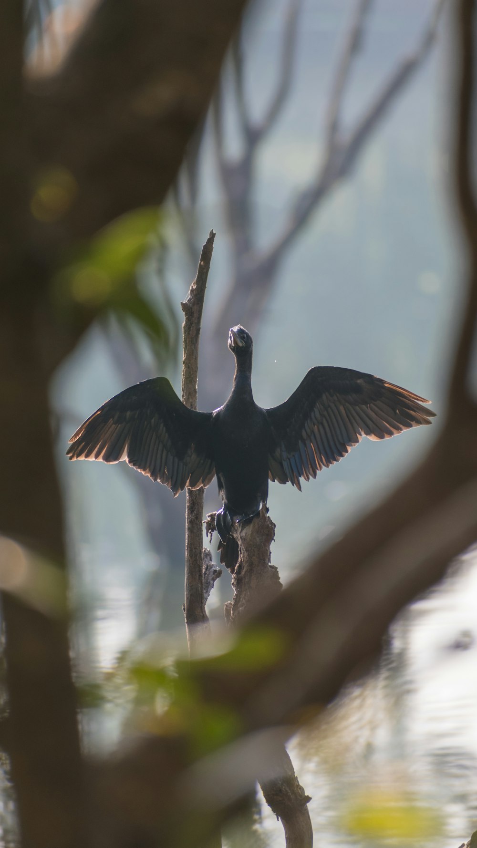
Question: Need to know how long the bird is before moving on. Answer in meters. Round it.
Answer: 0.9

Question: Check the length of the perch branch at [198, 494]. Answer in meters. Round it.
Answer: 1.0

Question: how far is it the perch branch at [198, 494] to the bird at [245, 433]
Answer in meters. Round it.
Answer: 0.2

